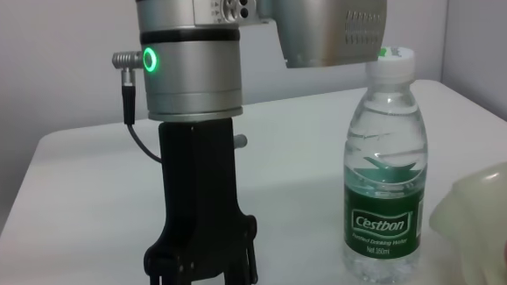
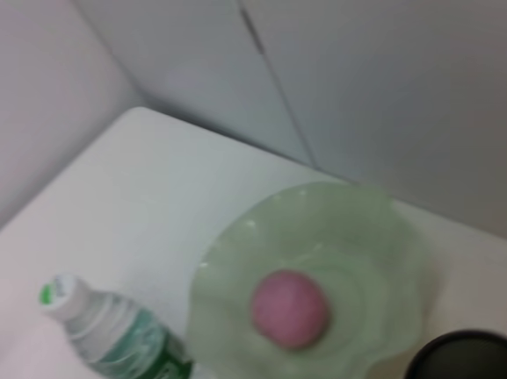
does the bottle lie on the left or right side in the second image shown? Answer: left
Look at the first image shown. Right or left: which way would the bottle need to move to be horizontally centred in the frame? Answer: left
